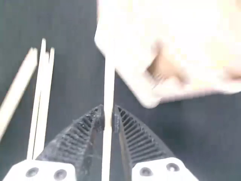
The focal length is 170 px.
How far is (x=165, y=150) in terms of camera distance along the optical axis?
0.089m

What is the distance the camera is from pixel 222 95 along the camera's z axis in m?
0.270

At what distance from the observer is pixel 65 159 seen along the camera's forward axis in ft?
0.269

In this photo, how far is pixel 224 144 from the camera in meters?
0.263

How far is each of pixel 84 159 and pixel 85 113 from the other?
0.160 meters

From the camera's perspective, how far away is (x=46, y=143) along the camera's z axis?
23.2 centimetres

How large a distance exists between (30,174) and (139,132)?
0.196ft

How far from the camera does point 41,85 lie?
9.37 inches

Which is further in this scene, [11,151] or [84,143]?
[11,151]

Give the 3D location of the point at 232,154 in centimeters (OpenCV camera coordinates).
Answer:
(17.6, 10.3, 26.4)

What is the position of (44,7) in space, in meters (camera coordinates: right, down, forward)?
(-0.106, -0.116, 0.246)

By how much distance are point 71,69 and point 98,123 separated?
14.7 centimetres

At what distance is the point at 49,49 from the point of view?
9.57 inches

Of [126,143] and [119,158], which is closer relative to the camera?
[126,143]

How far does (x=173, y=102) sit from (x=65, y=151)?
206 millimetres

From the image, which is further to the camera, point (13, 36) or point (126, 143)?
point (13, 36)

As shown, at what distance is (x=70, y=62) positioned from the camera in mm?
246
